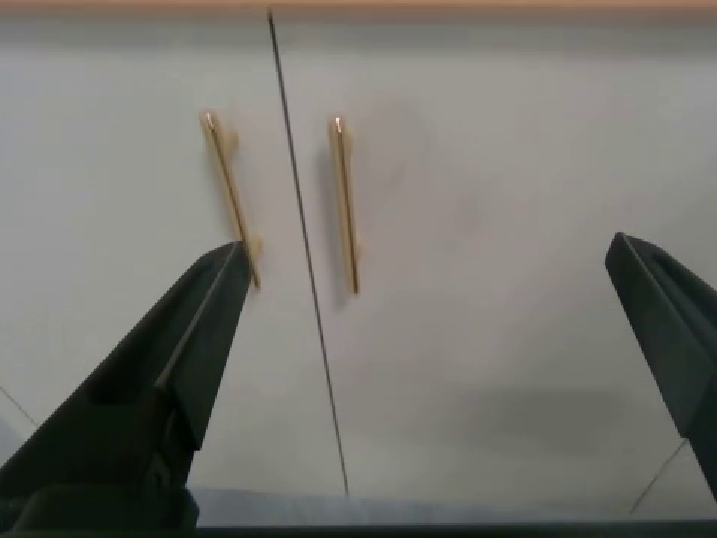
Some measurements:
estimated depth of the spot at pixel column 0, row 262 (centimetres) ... 43.1
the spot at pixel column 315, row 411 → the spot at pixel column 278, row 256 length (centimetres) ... 25.0
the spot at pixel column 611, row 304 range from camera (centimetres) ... 39.1
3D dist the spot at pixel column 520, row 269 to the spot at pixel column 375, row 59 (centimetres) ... 19.5
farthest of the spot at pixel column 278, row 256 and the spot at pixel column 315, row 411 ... spot at pixel column 315, row 411
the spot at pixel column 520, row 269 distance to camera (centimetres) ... 37.4
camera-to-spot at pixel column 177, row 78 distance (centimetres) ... 29.1
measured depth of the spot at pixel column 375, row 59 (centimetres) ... 27.0
